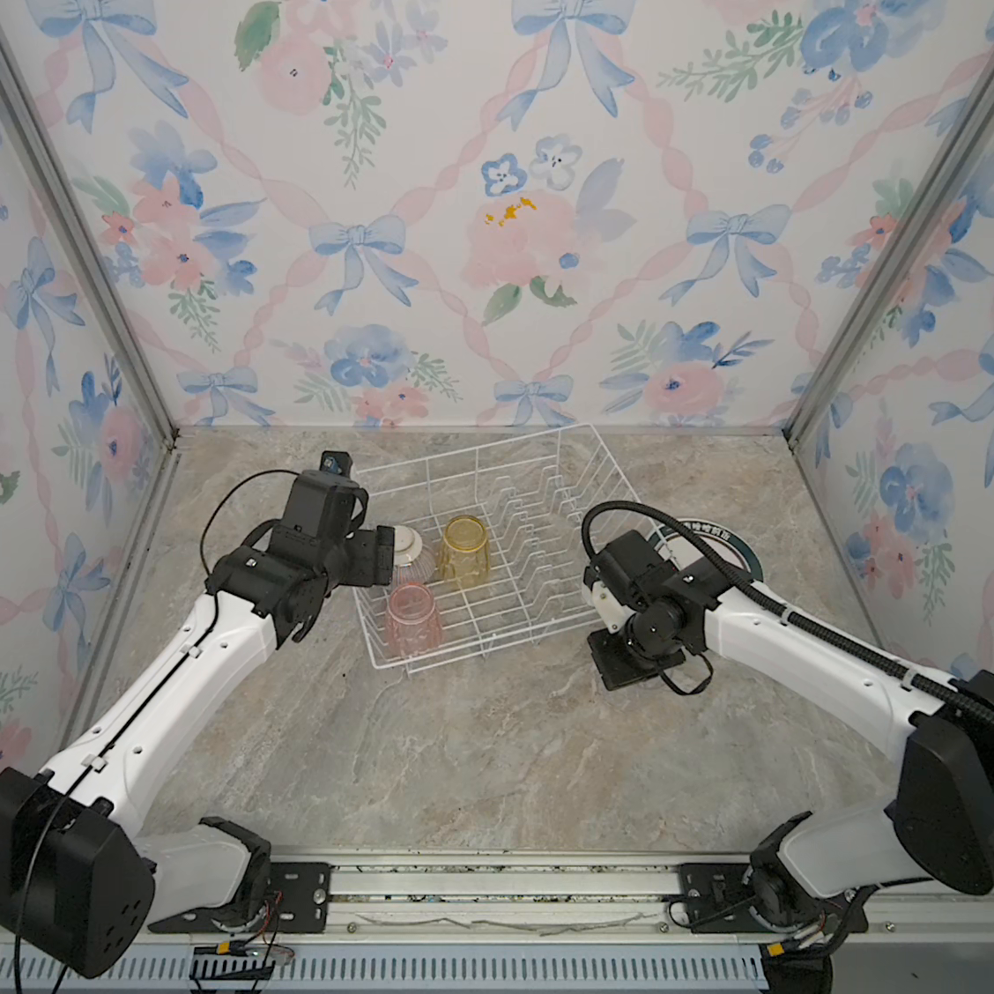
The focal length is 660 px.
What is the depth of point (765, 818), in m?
0.819
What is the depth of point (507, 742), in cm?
87.4
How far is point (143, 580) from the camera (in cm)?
103.9
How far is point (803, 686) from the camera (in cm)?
52.9
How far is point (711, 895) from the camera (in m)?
0.754
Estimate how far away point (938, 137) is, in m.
0.861
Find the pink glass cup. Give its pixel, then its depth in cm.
(413, 626), 87.1 cm
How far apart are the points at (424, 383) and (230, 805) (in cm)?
73.5
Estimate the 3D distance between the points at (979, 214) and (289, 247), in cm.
93.5
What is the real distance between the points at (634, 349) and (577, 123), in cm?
39.0
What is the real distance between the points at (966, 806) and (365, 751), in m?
0.635
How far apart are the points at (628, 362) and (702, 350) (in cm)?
12.4
